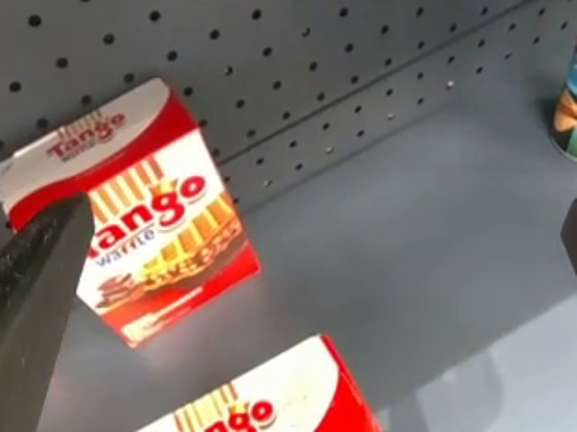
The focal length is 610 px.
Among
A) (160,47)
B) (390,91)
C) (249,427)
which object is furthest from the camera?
(390,91)

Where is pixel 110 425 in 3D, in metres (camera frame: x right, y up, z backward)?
(-0.106, -0.125, -0.351)

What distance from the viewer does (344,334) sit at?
1.183 feet

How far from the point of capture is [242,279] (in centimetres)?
40.0

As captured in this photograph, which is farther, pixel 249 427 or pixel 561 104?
pixel 561 104

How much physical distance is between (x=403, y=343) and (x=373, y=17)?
19.5 cm

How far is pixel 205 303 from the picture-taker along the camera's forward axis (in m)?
0.40

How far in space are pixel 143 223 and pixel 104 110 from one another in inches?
2.49

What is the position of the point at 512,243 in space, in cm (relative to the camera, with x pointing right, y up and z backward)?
(13.8, -1.8, -37.5)

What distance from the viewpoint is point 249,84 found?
0.36m

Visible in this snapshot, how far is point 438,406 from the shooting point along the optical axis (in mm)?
324

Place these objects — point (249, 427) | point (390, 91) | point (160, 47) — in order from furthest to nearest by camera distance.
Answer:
point (390, 91) → point (160, 47) → point (249, 427)

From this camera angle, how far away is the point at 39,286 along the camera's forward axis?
0.317 feet

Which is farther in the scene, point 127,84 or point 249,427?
point 127,84

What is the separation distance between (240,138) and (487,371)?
203 millimetres

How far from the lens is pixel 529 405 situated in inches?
12.42

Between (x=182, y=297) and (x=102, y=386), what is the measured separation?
0.07m

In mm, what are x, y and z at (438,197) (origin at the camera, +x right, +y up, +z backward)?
(100, 12, -407)

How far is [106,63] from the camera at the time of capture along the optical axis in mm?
314

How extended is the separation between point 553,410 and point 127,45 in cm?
29.0

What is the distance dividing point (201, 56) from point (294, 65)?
60mm

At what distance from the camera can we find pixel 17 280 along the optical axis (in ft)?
0.31

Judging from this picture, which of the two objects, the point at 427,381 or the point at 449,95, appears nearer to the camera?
the point at 427,381
